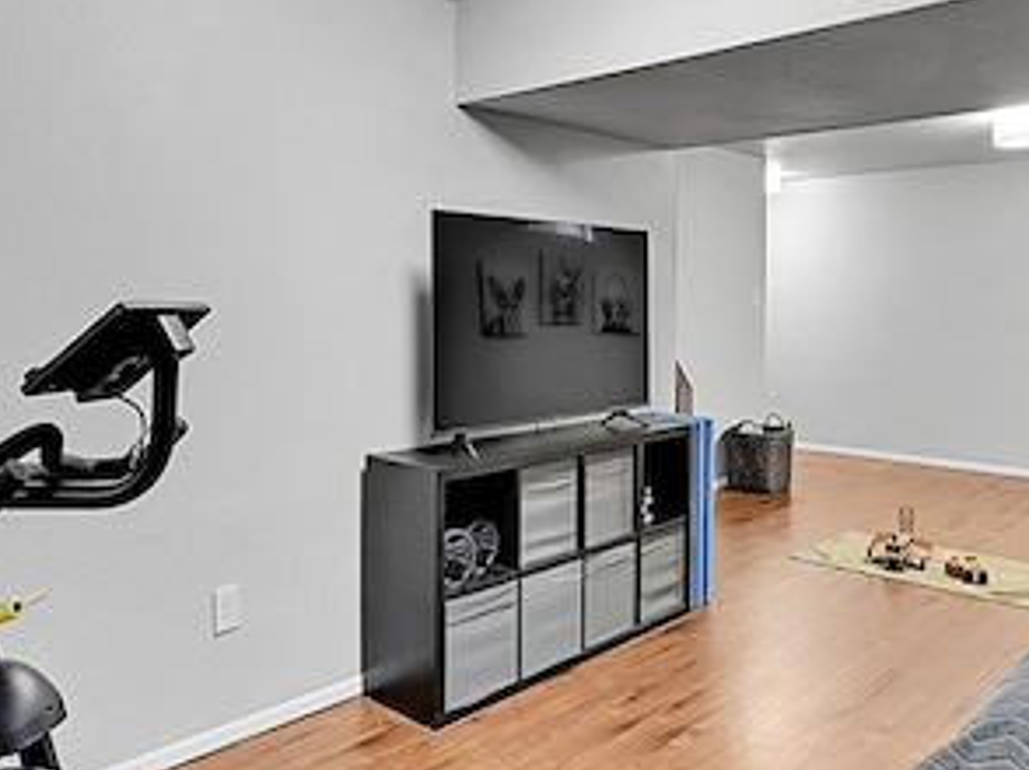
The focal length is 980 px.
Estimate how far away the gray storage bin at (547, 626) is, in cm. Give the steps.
Opposite edges: (549, 567), (549, 669)
Physical span: about 35.3 cm
Span in the image = 669 - 567 = 102 px
Distance from the camera = focal length * physical span / span in the image = 980 * 35.3 / 102 = 339.2 cm
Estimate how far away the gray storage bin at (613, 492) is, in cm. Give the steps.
Opposite edges: (610, 451), (609, 543)
Physical span: about 34.3 cm
Span in the image = sqrt((610 - 609)^2 + (543 - 451)^2) = 92 px
Distance from the camera = focal length * physical span / span in the image = 980 * 34.3 / 92 = 365.4 cm
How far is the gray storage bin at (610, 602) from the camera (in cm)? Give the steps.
Opposite edges: (610, 547), (610, 642)
Physical span: about 35.3 cm
Span in the image = 642 - 547 = 95 px
Distance from the camera = focal length * physical span / span in the image = 980 * 35.3 / 95 = 364.1 cm
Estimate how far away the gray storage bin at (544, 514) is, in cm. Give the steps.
Opposite edges: (548, 465), (548, 562)
Physical span: about 34.0 cm
Span in the image = 562 - 465 = 97 px
Distance from the camera = focal length * physical span / span in the image = 980 * 34.0 / 97 = 343.5 cm
